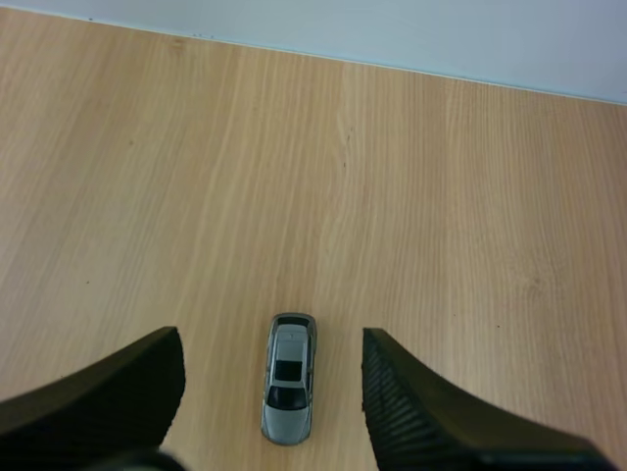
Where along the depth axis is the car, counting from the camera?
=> 19.4 cm
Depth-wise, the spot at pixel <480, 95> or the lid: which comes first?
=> I can't find the lid in this picture.
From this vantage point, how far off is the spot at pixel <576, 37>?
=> 25.7 cm
